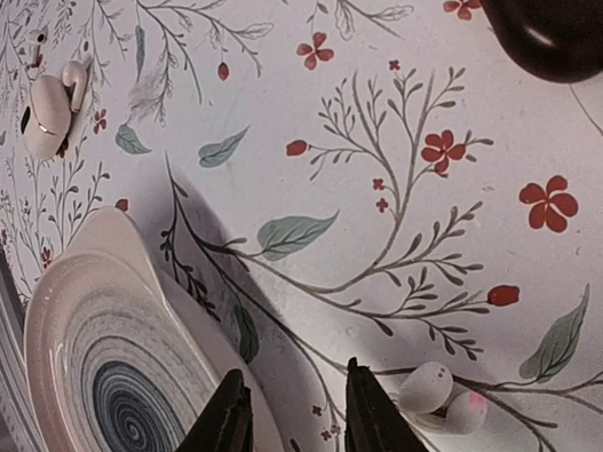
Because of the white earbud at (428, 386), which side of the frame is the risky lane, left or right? right
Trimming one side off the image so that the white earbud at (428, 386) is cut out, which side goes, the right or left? right
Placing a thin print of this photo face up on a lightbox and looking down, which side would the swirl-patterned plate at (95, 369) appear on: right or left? left
